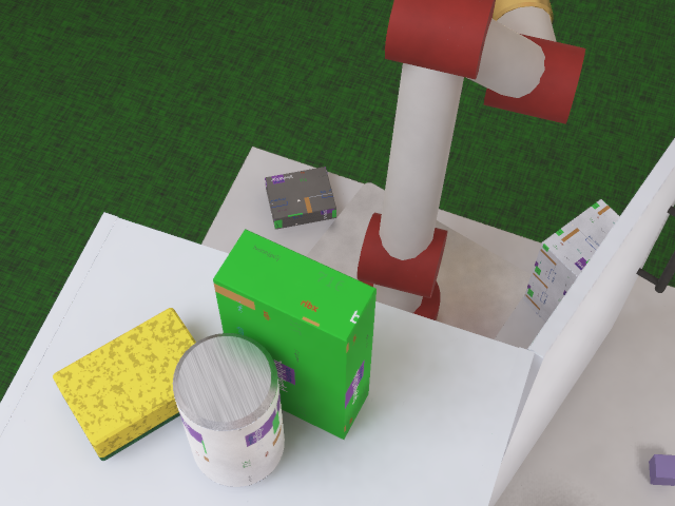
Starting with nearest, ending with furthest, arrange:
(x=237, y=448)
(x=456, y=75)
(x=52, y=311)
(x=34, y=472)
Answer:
(x=237, y=448) → (x=34, y=472) → (x=52, y=311) → (x=456, y=75)

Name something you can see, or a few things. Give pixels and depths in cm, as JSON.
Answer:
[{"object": "box", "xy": [302, 327], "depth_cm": 68.1}, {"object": "sponge", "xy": [127, 384], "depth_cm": 79.7}, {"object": "cube", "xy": [664, 469], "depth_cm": 133.3}, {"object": "can", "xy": [230, 408], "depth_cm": 69.7}]

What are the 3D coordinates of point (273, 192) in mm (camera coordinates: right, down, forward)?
(-86, -81, 1518)

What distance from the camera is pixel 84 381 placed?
31.40 inches

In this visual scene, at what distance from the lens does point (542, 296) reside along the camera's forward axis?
1.420 meters

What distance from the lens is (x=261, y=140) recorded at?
2.460 meters

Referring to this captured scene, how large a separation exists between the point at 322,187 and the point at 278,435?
78.6 cm

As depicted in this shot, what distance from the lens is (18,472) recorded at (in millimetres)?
802

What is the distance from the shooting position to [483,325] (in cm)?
145.4

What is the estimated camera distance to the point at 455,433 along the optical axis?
0.818m

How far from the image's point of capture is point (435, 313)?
1.426 meters

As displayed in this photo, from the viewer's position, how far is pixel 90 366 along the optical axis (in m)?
0.803

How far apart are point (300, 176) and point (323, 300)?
863mm

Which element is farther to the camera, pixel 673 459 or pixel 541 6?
pixel 673 459

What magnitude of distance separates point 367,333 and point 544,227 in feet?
5.552

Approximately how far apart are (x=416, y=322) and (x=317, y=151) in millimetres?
1613

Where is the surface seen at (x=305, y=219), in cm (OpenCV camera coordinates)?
(-4.3, -4.5, 151.6)

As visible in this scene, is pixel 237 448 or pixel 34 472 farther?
pixel 34 472
